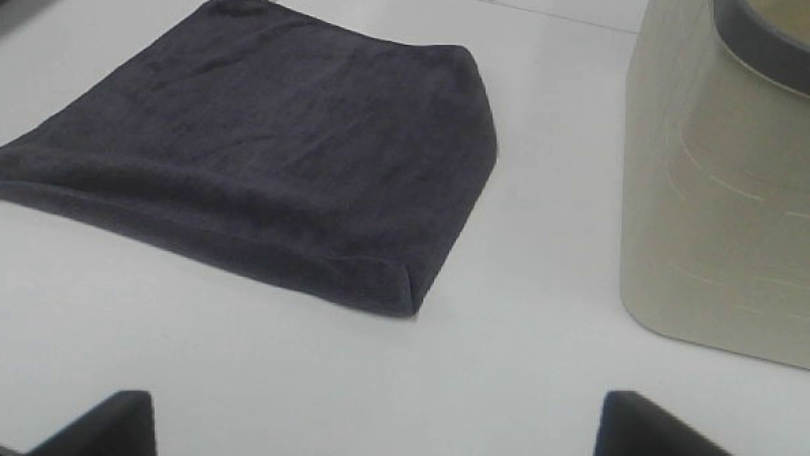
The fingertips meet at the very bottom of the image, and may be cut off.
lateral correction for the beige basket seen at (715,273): Right.
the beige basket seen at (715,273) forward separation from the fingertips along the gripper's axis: 24.8 centimeters.
